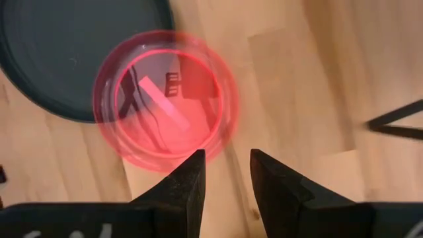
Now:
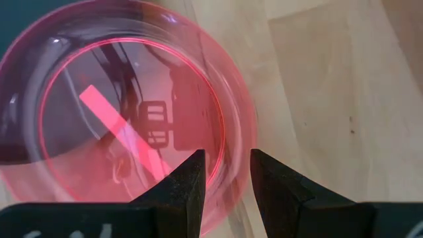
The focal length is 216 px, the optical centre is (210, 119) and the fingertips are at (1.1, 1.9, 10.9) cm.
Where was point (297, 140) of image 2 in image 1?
[263, 108]
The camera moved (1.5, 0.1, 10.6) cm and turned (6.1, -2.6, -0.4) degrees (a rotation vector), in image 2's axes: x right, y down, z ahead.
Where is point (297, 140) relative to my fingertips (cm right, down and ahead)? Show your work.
In image 1: (263, 108)
Lens distortion: small, but there's too little parallax to triangulate reliably
Depth ≈ 14.2 cm
Right of the camera = (x − centre x) × depth ÷ focal length = (297 − 210) × 14.2 ÷ 216 = 5.7 cm
Down from the camera = (y − centre y) × depth ÷ focal length = (140 − 119) × 14.2 ÷ 216 = 1.4 cm
Offset = (right, down, depth) − fingertips = (5.7, 1.4, 14.2) − (1.1, 1.9, 10.9) = (4.6, -0.5, 3.3) cm
Between the fingers? no
